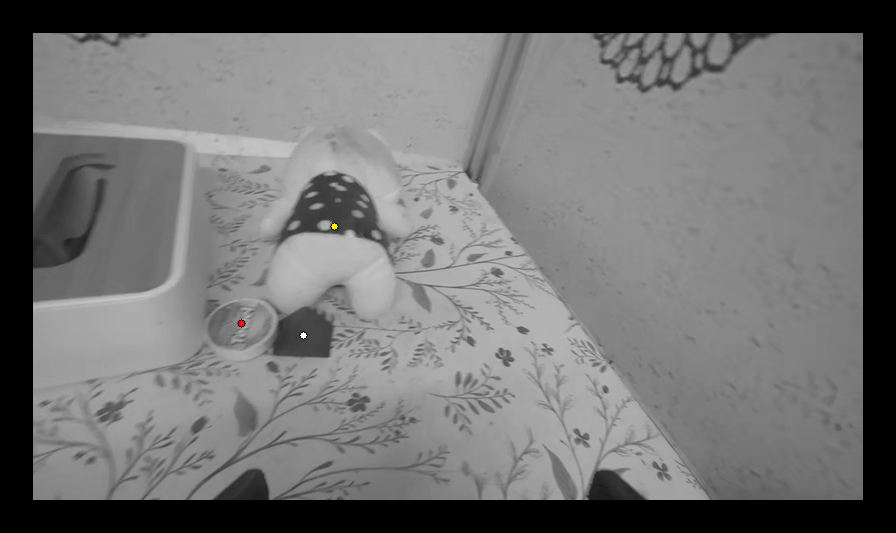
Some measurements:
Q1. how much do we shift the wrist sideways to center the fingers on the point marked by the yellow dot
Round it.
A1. 3 inches to the left

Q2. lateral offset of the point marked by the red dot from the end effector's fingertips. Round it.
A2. 5 inches to the left

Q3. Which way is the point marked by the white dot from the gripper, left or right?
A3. left

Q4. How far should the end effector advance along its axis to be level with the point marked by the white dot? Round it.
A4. about 6 inches

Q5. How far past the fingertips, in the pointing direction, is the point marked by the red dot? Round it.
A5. about 6 inches

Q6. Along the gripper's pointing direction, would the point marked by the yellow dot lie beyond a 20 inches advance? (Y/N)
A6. N

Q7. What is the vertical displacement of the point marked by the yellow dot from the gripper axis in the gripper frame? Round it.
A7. 1 inch up

